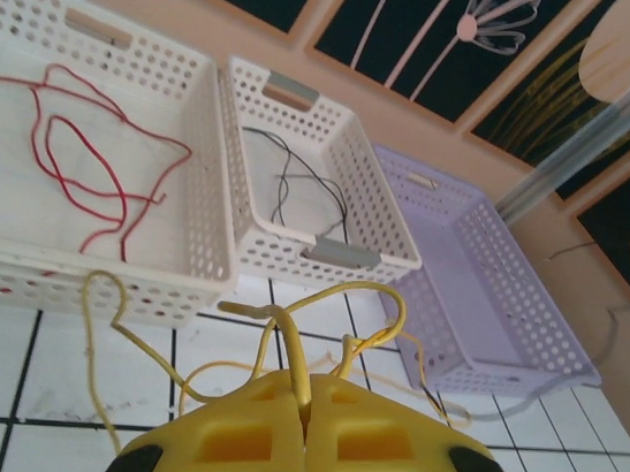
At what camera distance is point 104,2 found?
555 mm

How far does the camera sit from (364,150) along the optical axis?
61.8cm

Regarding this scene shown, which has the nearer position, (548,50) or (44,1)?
(44,1)

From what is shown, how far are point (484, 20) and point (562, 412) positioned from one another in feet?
1.862

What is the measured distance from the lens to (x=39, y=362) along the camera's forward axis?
29.5 cm

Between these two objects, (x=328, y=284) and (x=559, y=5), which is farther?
(x=559, y=5)

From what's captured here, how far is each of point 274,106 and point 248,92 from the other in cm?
4.4

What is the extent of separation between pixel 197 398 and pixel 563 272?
2.594ft

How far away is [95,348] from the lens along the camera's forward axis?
0.322 metres

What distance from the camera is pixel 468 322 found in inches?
24.79

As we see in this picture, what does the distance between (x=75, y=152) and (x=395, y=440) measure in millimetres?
440

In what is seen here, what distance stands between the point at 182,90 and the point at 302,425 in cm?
53.6

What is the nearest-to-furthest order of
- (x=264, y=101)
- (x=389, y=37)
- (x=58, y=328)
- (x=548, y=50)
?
1. (x=58, y=328)
2. (x=264, y=101)
3. (x=389, y=37)
4. (x=548, y=50)

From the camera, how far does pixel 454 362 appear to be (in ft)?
1.459

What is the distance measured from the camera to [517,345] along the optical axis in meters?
0.651

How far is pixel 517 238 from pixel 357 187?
0.535 m

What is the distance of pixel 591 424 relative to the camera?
0.649 meters

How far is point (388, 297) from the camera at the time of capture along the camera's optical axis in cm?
54.0

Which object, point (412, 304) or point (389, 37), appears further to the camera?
point (389, 37)

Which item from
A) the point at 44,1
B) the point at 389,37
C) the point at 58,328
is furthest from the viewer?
the point at 389,37

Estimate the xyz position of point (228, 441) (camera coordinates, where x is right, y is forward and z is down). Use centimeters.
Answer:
(-1.4, 7.3, 3.3)

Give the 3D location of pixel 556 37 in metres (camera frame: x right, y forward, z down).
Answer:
(0.382, 0.727, -0.314)

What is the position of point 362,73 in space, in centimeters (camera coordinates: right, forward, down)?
(7.3, 70.5, -25.2)
